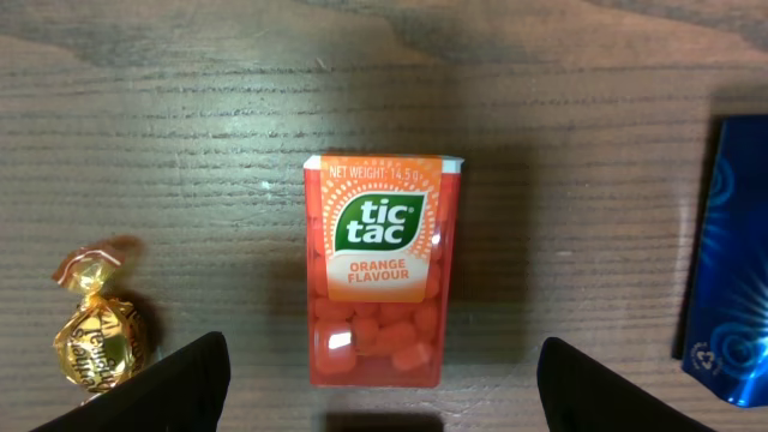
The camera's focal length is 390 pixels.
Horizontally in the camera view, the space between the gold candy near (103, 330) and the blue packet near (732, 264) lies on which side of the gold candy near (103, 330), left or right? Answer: Right.
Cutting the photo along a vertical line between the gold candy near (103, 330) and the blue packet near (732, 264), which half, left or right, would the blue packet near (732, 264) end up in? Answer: Right.
